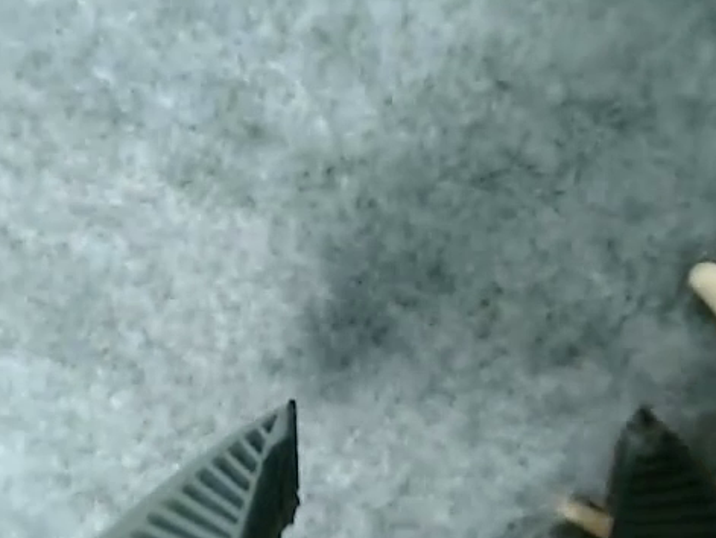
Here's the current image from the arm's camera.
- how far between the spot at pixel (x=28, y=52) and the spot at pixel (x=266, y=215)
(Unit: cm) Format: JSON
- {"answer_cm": 4.3}
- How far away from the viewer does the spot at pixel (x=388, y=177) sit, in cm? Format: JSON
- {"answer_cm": 11.3}
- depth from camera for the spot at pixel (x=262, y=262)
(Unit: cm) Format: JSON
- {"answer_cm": 11.8}
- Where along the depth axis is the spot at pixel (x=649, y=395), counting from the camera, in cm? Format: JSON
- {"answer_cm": 12.7}
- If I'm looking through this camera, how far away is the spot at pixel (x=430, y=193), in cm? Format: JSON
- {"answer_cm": 11.4}
